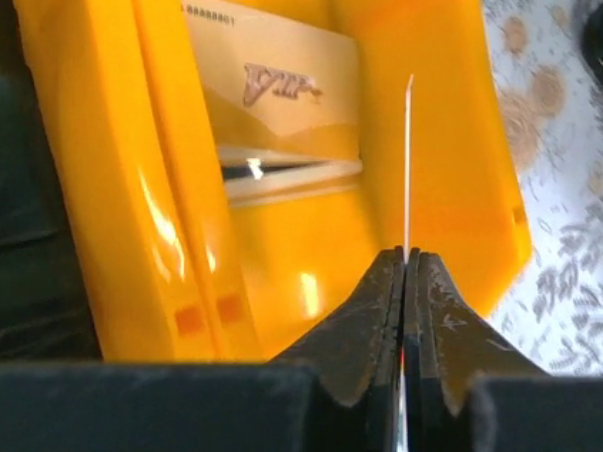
Q: How far apart are the spot at pixel (280, 129) and the spot at pixel (56, 357) in real space, point to point in centimeters?
A: about 10.5 cm
Q: Tell me the distance from the viewpoint to the spot at pixel (168, 352). Measure in centimeters.
A: about 16.0 cm
Q: How far away from the viewer does the spot at pixel (389, 382) sit in centimeters?
A: about 7.5 cm
Q: What's the distance from my viewpoint to the spot at pixel (280, 129) in centimeters?
A: about 23.7 cm
Q: the camera and the spot at pixel (56, 357) less than 30 cm apart? (Y/N)
A: Y
Q: Of the two, the spot at pixel (512, 372) and the spot at pixel (397, 119), which is closest to the camera?
A: the spot at pixel (512, 372)
Q: Find the distance between the spot at pixel (455, 210) and the camera. Measure in centimeters.
A: about 22.7 cm
